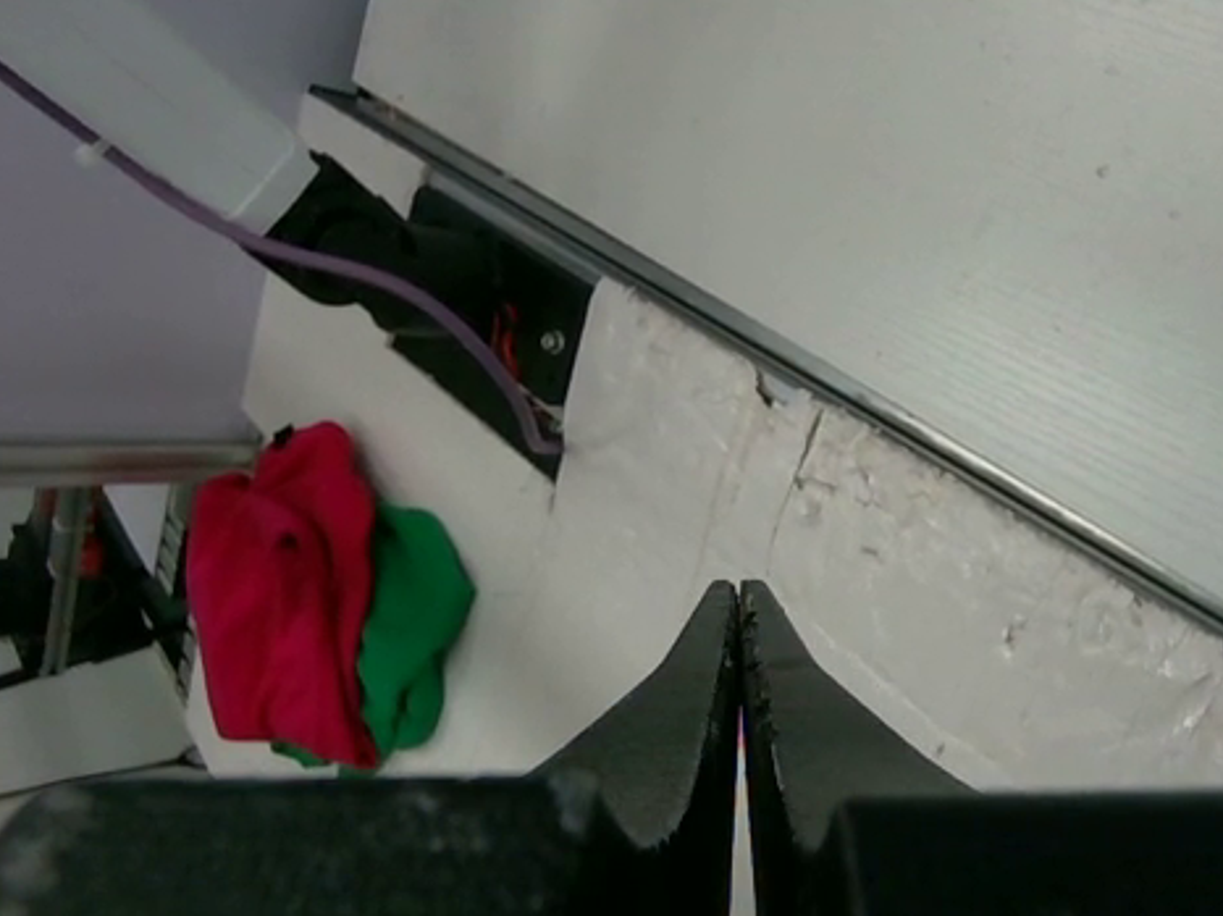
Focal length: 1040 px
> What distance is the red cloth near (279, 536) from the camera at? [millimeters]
Roughly 651 millimeters.
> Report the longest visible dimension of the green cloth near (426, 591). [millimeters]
Roughly 152 millimeters.
